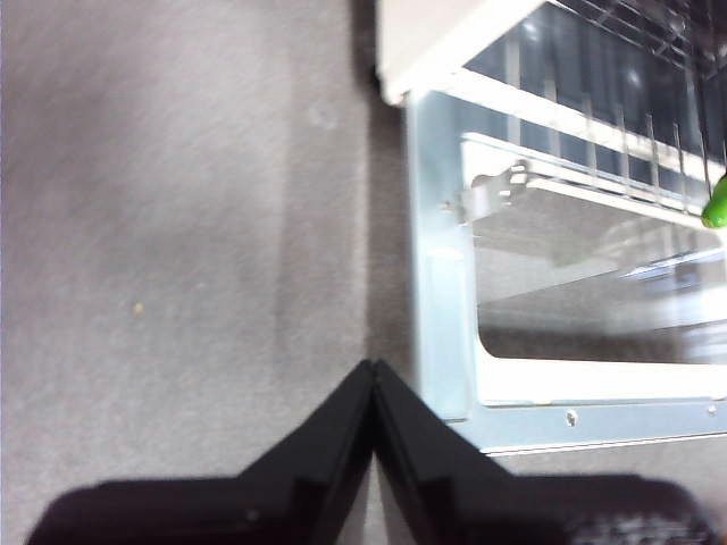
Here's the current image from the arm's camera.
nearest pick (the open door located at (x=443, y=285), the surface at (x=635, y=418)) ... The open door located at (x=443, y=285).
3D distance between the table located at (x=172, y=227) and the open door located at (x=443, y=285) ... 4.5 inches.
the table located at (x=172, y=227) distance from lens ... 8.4 inches.
